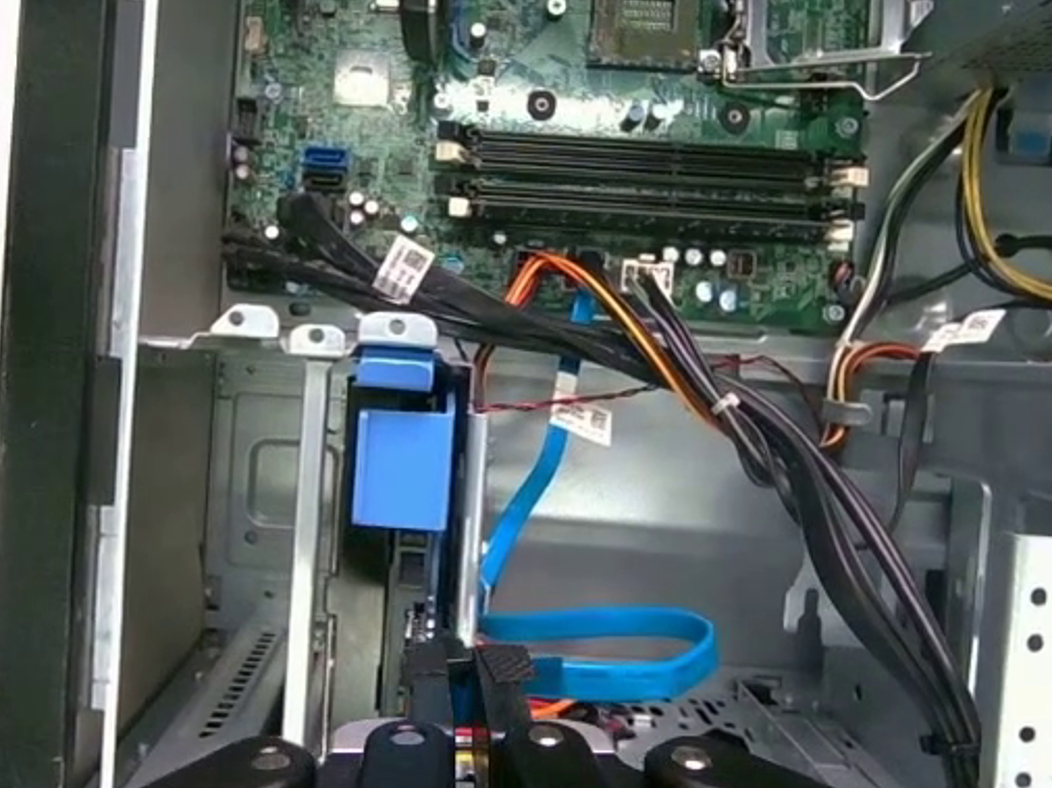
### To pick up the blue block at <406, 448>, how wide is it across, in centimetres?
2.2 centimetres.

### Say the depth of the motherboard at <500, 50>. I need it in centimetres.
32.4 centimetres.

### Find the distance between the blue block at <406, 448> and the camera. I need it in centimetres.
18.6 centimetres.

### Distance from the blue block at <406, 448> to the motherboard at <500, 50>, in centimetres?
20.2 centimetres.

